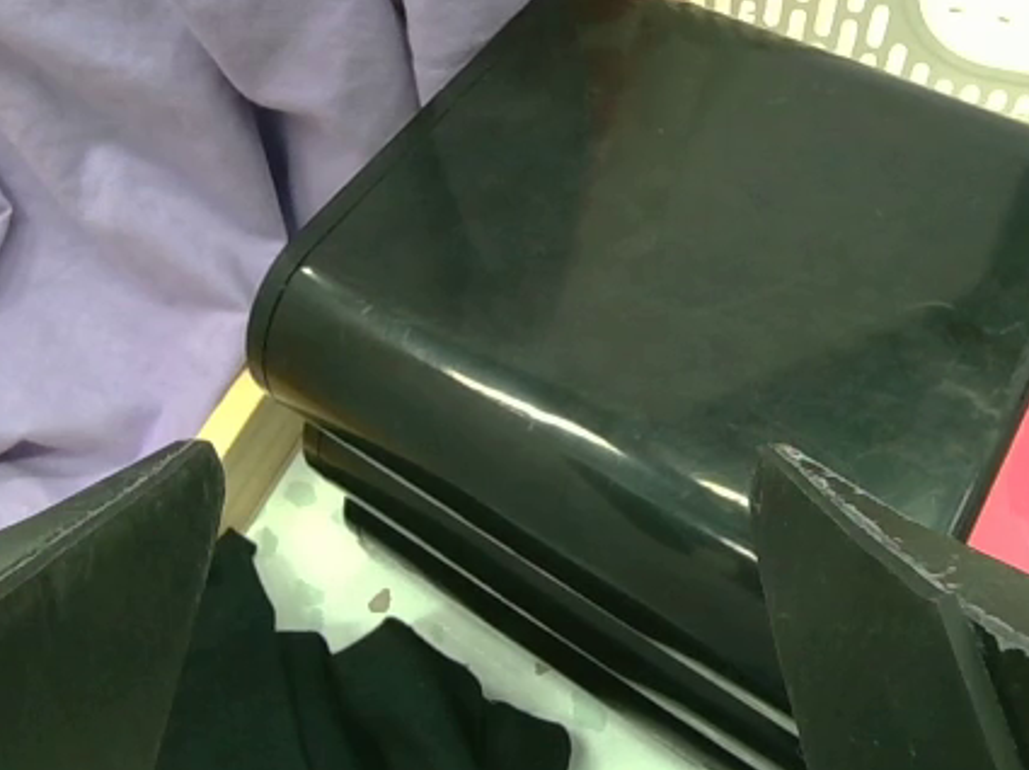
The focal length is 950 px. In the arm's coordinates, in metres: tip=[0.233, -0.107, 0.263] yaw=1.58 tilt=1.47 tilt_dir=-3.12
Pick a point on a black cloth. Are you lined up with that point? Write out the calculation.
Black cloth: at (366, 763)
Going straight down, the gripper lands at: (572, 759)
Offset right in the picture ≈ -0.064 m
Offset up in the picture ≈ -0.007 m
Picture right, in the arm's axes = (cos(yaw), sin(yaw)) = (cos(1.58), sin(1.58)) = (-0.009, 1.000)
Picture up, in the arm's axes = (-sin(yaw), cos(yaw)) = (-1.000, -0.009)
Move = offset right * picture right + offset up * picture up = -0.064 * (-0.009, 1.000) + (-0.007) * (-1.000, -0.009) = (0.008, -0.064) m
New position = tip + move = (0.233, -0.107) + (0.008, -0.064) = (0.241, -0.171) m
Length of the move = sqrt(0.008^2 + (-0.064)^2) = 0.064 m
Lined up (within 0.02 m)? 0.064 >= 0.02, so no
